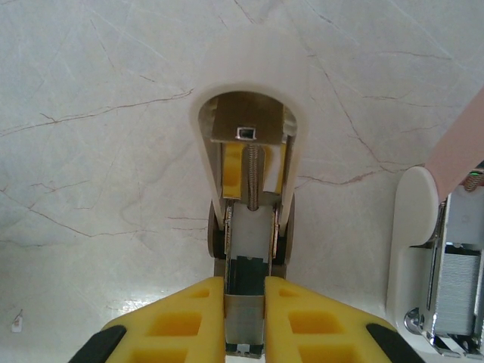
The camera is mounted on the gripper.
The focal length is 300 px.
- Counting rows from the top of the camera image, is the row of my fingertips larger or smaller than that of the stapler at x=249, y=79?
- larger
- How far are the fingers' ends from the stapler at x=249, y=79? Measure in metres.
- 0.068 metres
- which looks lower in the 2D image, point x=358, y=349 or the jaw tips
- point x=358, y=349
